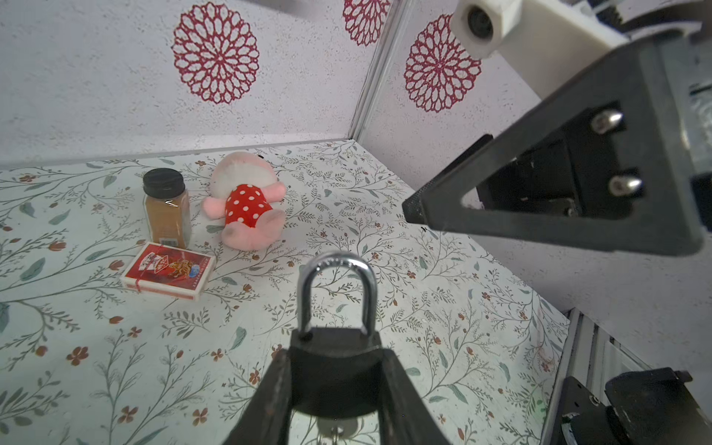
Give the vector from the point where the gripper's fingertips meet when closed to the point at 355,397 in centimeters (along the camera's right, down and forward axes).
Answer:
(0.8, 0.4, -1.2)

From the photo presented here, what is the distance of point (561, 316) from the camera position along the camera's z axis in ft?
1.716

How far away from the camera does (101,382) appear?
241mm

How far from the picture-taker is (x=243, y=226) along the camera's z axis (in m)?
0.361

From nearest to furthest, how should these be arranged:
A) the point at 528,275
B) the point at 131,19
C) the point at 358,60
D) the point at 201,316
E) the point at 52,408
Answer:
the point at 52,408
the point at 201,316
the point at 131,19
the point at 528,275
the point at 358,60

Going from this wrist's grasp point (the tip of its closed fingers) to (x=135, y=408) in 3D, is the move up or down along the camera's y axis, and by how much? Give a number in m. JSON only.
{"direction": "down", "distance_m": 0.117}

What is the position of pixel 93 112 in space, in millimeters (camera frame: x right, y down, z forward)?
(-421, -177, 433)

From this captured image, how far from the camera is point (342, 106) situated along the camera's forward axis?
796 millimetres

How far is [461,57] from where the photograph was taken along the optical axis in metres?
0.608

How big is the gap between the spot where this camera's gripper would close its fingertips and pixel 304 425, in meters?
0.233

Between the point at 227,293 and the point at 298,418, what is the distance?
16.8 cm

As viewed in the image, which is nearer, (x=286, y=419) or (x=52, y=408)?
(x=286, y=419)

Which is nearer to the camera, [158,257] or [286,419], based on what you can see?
[286,419]

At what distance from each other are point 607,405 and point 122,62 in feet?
3.158

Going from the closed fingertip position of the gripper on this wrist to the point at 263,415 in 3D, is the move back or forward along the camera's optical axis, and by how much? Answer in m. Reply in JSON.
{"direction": "back", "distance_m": 0.026}

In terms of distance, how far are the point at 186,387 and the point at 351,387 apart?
0.263m

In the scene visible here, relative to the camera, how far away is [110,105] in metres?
0.443

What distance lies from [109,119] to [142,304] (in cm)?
35.8

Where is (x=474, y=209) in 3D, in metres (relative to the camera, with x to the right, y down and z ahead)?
(0.057, -0.004, 0.101)

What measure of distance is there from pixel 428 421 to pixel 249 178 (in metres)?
0.406

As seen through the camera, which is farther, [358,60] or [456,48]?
[358,60]

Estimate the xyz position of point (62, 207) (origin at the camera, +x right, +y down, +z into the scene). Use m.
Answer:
(-0.391, -0.018, 0.356)

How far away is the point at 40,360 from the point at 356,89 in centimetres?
83.0

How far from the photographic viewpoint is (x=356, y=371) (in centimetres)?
8.1

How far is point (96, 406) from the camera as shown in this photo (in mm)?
229

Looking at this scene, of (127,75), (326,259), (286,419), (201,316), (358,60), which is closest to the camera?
(286,419)

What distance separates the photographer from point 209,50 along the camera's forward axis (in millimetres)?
489
